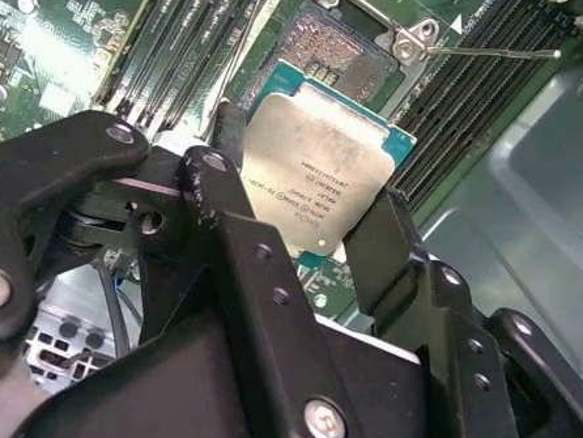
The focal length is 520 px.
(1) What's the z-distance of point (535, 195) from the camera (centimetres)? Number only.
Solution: 22.7
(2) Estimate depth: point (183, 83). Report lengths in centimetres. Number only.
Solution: 23.1
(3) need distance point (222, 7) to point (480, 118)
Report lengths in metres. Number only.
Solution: 0.131
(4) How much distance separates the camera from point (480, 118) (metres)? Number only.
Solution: 0.250
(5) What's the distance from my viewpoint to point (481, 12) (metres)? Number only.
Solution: 0.227
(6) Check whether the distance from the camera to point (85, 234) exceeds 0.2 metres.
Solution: No
